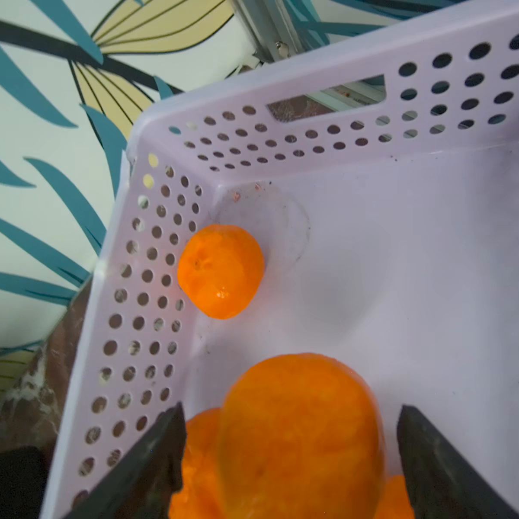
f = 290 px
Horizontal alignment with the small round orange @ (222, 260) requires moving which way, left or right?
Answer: Left.
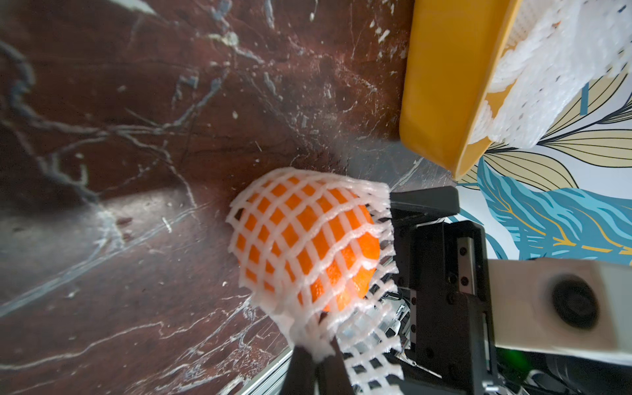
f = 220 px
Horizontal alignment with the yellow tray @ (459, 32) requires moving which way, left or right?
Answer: Right.
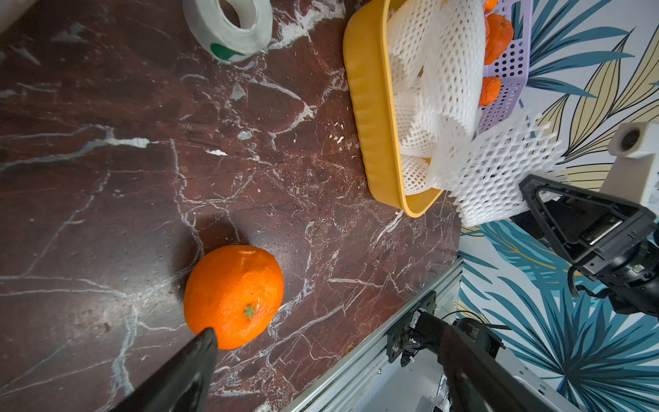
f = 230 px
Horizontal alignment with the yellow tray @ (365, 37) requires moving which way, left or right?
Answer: Right.
